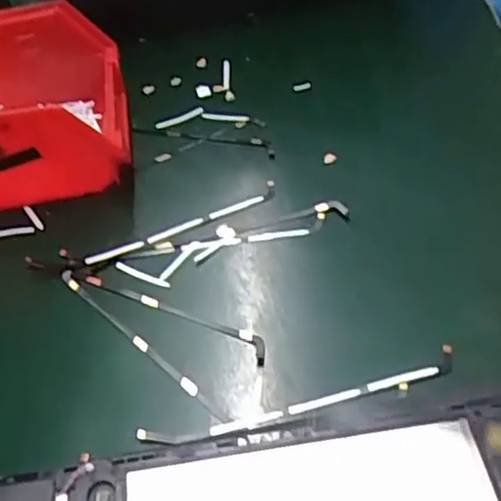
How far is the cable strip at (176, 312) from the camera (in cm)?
32.9
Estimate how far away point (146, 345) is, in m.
0.319
